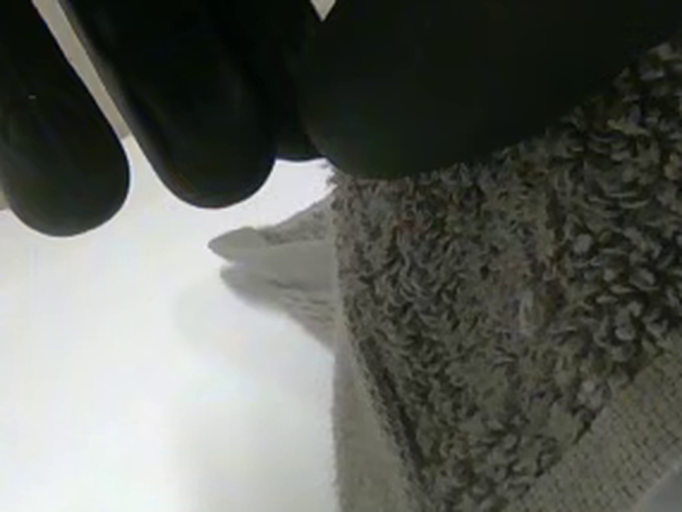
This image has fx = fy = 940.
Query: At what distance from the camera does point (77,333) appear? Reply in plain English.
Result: Point (77,333) lies at roughly 42.8 cm from the camera.
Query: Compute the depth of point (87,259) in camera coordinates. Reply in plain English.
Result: In camera coordinates, point (87,259) has a depth of 50.4 cm.
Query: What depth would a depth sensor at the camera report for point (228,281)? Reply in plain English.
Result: From the lens, point (228,281) is about 39.5 cm away.
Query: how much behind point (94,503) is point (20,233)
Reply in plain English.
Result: Point (20,233) is more remote from the camera than point (94,503) by 29.6 cm.
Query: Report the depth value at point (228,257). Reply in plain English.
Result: The photo places point (228,257) at a depth of 41.0 cm.
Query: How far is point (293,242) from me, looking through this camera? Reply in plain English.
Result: From the viewpoint of this photo, point (293,242) is 38.1 cm away.
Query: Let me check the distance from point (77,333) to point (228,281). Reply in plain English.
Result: The distance separating point (77,333) and point (228,281) is roughly 8.4 cm.
